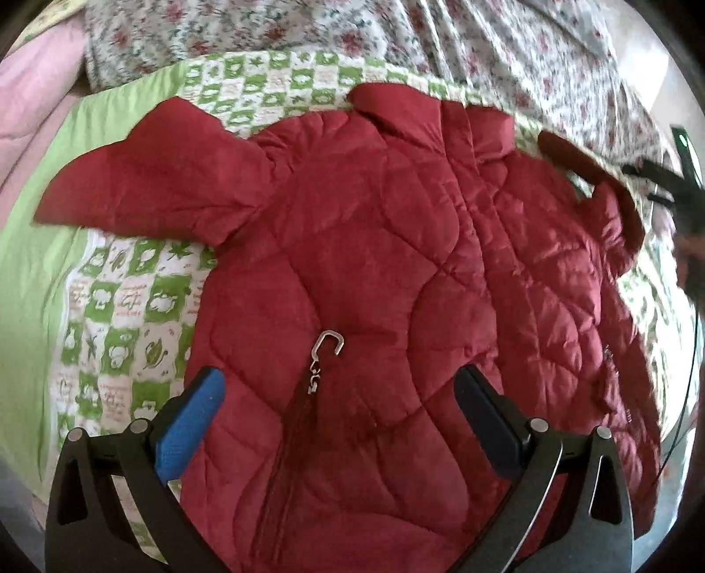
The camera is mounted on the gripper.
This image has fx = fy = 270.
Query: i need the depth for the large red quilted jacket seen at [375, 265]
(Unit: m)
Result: 0.20
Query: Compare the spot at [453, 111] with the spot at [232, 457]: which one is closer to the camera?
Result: spot at [232, 457]
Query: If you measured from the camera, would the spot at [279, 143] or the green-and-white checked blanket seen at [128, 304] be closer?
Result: green-and-white checked blanket seen at [128, 304]
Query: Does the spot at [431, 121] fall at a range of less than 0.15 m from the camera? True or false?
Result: false
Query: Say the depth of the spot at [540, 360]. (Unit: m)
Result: 0.18
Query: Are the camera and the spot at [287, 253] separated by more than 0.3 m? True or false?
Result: false
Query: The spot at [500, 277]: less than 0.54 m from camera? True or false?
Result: true
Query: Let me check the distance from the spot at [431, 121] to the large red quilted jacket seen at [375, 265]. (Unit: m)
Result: 0.25
